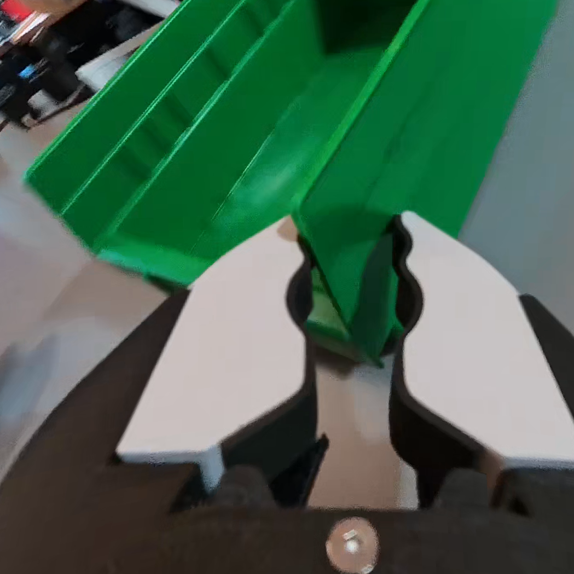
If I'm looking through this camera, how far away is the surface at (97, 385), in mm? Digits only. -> 81
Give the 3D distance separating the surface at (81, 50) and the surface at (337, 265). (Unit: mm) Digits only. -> 2749
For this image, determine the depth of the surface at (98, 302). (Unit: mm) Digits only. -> 357
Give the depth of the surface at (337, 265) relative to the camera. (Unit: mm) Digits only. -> 127
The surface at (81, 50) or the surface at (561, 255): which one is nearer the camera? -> surface at (561, 255)
